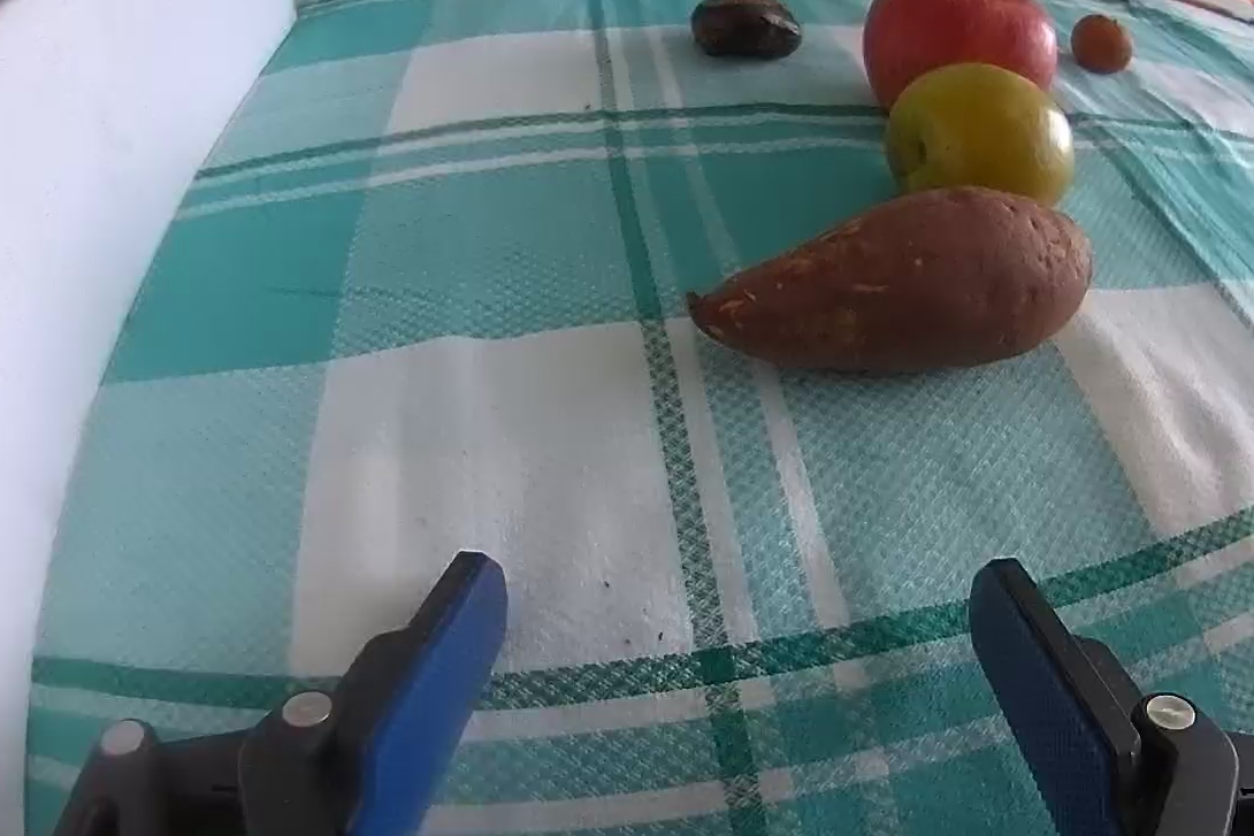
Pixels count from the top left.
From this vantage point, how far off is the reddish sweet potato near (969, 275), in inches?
About 5.4 inches.
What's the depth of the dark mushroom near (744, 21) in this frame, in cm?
About 23.9 centimetres.
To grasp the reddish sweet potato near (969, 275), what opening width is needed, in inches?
About 1.4 inches.
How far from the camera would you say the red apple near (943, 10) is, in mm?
About 190 millimetres.
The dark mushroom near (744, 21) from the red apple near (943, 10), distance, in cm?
About 8.0 centimetres.
